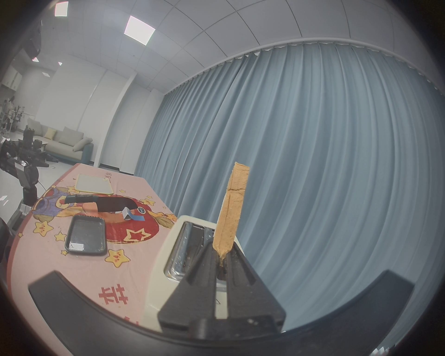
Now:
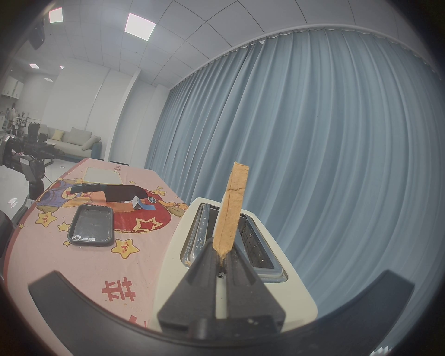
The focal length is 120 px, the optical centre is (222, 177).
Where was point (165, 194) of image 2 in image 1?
[154, 204]
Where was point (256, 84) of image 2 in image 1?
[248, 96]
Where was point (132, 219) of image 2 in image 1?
[123, 230]
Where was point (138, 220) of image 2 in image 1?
[128, 230]
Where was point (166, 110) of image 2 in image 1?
[159, 115]
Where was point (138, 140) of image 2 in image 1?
[129, 143]
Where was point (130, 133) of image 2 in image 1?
[122, 136]
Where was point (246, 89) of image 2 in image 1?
[237, 101]
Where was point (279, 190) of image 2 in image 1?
[265, 201]
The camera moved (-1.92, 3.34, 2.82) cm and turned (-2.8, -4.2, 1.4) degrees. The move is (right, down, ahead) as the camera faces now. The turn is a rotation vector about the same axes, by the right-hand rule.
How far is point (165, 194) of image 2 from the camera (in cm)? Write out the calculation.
Same point in image 1: (154, 204)
Lens distortion: too large to triangulate
Depth ≈ 57.2 cm
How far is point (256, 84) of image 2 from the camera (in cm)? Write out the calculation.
Same point in image 1: (248, 96)
Lens distortion: too large to triangulate
Depth ≈ 101.1 cm
